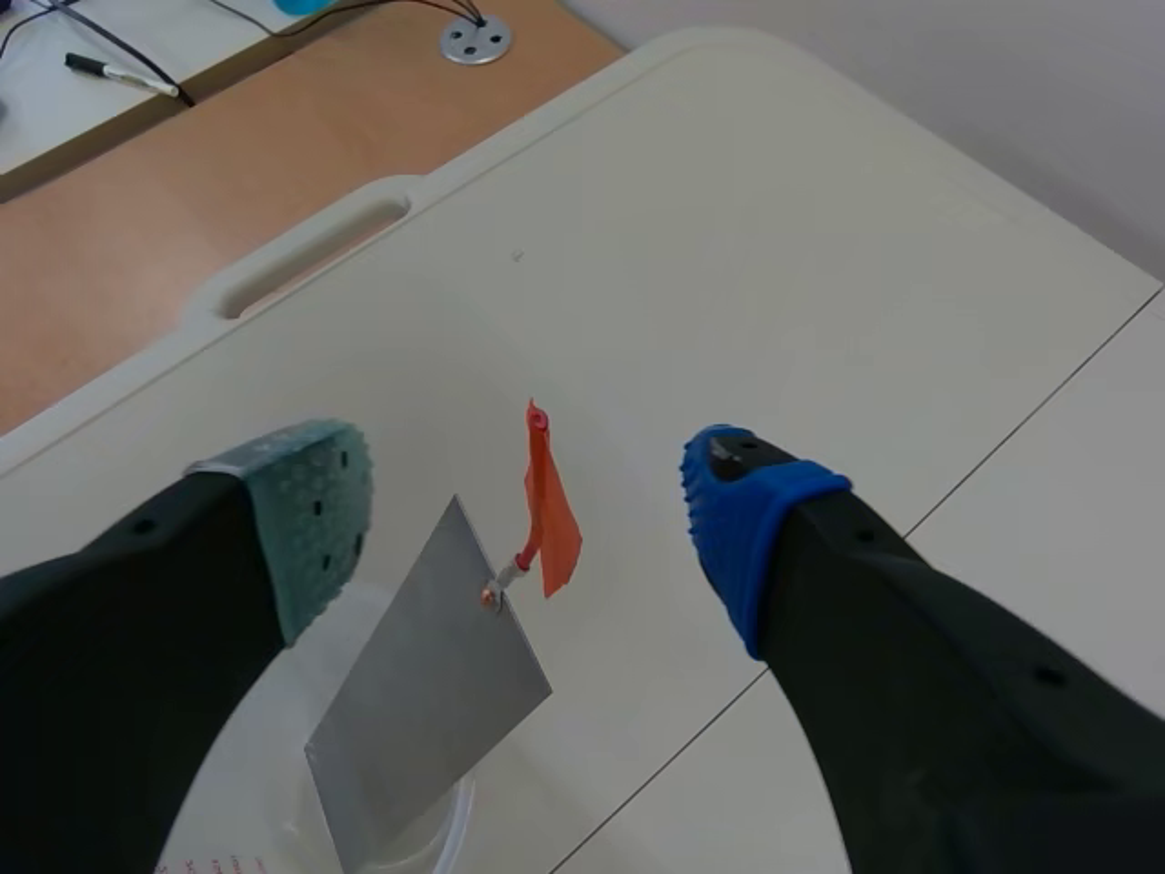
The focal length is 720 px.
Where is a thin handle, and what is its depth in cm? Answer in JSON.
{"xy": [377, 204], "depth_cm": 35.3}
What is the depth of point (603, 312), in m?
0.315
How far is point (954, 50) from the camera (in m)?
0.462
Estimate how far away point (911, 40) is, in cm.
48.0
